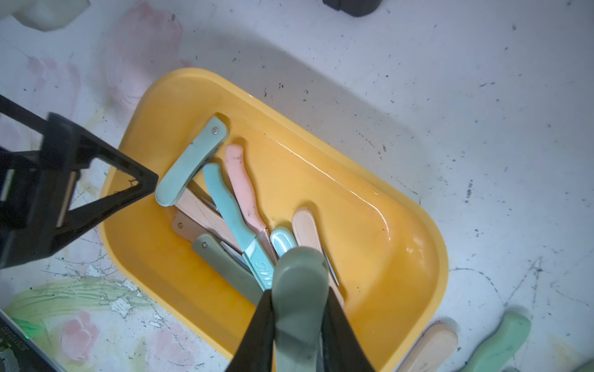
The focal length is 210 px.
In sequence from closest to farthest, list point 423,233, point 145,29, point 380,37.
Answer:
point 423,233 < point 380,37 < point 145,29

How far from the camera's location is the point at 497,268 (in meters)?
0.184

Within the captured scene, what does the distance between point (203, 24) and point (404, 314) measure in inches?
11.66

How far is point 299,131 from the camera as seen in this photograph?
0.137 meters

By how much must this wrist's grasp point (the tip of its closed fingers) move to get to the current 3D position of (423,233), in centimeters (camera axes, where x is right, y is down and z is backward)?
(8.7, -1.9, -4.6)

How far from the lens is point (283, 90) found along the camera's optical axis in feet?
0.661

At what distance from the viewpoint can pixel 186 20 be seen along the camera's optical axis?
0.690 ft

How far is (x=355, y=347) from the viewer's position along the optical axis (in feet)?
0.207

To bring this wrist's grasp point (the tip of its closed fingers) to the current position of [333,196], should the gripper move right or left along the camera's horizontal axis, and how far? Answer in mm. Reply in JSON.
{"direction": "right", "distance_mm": 37}

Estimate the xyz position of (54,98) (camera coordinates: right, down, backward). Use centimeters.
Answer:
(-27.8, -9.2, -24.1)

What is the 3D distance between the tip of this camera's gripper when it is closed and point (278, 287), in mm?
21

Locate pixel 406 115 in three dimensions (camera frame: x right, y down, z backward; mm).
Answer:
(101, -57, -186)

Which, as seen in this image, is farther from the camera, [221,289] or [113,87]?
[113,87]

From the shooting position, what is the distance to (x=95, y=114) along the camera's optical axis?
0.234 metres

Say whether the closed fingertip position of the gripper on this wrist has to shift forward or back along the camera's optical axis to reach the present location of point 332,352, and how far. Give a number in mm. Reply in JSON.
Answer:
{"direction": "back", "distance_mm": 30}

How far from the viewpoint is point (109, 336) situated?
0.256 metres

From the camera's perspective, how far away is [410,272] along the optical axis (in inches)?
6.48

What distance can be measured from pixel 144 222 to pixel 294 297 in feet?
0.588

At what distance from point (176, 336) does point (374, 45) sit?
35.3 cm

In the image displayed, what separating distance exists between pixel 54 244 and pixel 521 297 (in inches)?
13.29

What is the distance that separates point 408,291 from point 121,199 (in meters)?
0.218

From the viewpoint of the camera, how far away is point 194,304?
17.1 centimetres

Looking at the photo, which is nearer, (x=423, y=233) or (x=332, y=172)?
(x=423, y=233)

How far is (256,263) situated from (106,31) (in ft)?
0.918

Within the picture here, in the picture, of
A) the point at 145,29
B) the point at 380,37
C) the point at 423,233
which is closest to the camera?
the point at 423,233

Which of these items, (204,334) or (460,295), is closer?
(204,334)

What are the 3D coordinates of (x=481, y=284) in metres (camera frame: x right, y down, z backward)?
(0.169, 0.085, -0.187)
